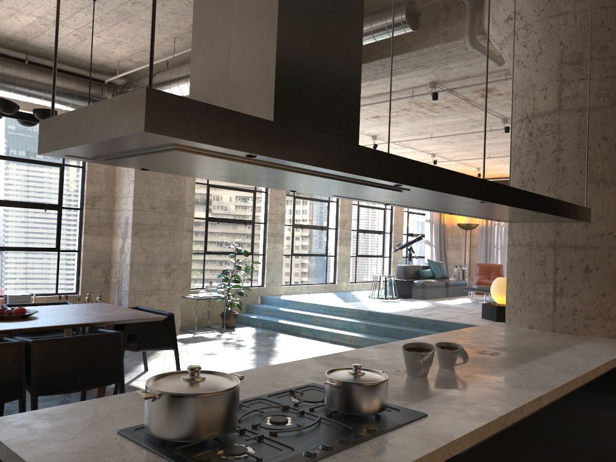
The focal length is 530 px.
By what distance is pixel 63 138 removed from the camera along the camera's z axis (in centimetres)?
132

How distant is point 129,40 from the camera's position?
6.21 meters

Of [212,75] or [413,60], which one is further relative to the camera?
[413,60]

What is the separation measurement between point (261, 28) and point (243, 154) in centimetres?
42

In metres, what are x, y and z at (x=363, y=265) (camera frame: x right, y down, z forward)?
(1.35, 0.85, 13.11)

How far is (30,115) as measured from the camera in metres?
4.77

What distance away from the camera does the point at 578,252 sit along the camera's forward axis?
3.63 meters

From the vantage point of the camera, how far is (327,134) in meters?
1.59

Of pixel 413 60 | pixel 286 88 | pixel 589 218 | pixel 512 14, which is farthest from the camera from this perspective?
pixel 413 60

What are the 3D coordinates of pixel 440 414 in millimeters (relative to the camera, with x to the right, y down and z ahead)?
(437, 603, 1757)

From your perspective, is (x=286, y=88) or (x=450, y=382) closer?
(x=286, y=88)

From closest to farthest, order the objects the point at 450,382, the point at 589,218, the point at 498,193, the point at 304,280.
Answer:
the point at 450,382, the point at 498,193, the point at 589,218, the point at 304,280

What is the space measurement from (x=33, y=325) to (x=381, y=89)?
16.9 ft

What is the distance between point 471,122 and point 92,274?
21.4 ft

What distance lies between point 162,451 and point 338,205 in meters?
11.1

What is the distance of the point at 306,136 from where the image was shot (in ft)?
4.62

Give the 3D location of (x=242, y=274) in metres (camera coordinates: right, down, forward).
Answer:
(-1.16, 0.76, 9.41)

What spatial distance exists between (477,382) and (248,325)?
25.2 ft

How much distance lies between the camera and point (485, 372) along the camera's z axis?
2.40 metres

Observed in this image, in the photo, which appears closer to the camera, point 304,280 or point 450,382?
point 450,382

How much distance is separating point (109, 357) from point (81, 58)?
447 cm

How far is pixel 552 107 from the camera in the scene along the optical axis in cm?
379

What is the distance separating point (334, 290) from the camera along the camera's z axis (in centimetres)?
1218
